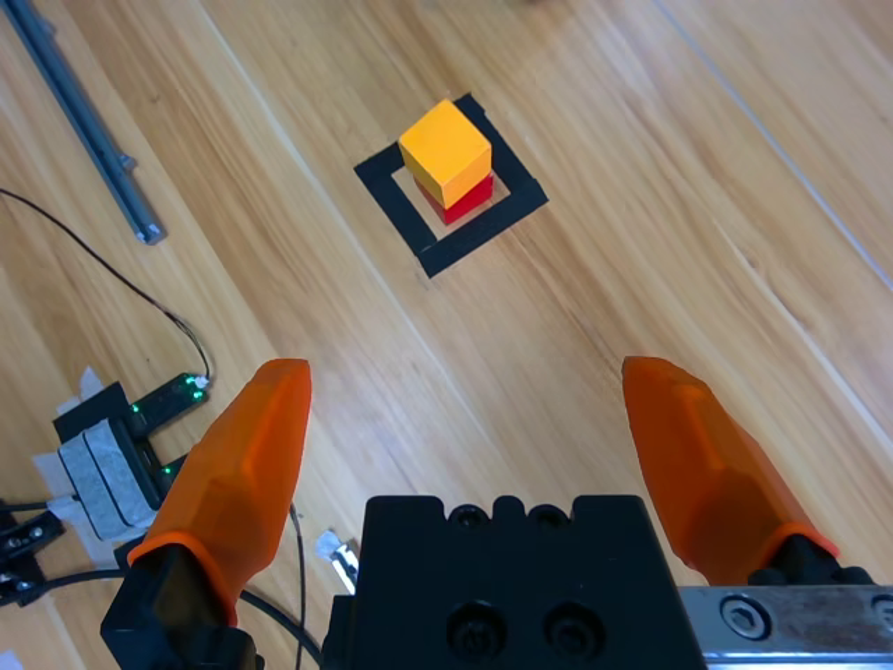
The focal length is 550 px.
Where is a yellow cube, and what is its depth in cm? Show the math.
Location: (447, 148)
Endpoints: (417, 120), (473, 185)
Apparent span = √((473 − 417)² + (185 − 120)²) = 86 px
Actual span ≈ 5.0 cm
Distance = focal length × actual span ÷ apparent span = 550 × 5.0 ÷ 86 = 32.0 cm
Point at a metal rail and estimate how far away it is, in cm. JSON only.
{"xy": [85, 127], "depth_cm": 40.2}
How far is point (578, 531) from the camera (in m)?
0.078
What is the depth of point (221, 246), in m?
0.400
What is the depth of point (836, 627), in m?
0.072
